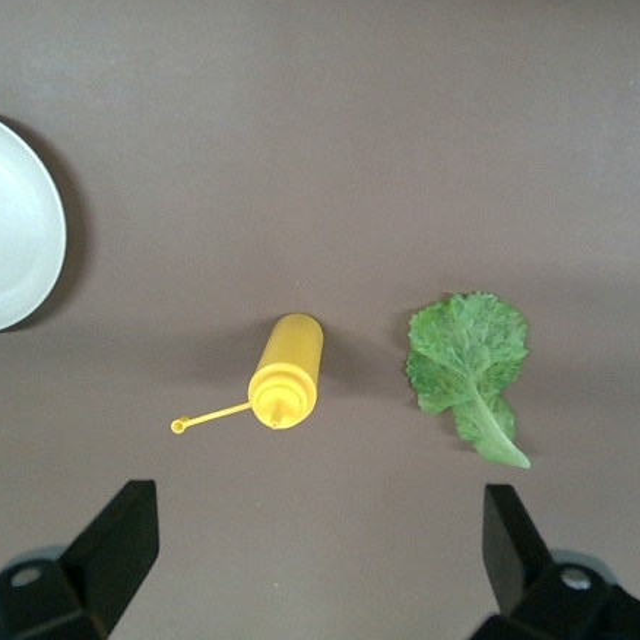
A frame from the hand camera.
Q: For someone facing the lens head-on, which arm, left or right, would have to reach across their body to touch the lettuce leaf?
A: right
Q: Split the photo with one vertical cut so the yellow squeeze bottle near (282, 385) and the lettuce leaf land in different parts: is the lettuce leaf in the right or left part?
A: right
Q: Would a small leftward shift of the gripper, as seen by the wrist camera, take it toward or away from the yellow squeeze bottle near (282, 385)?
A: toward
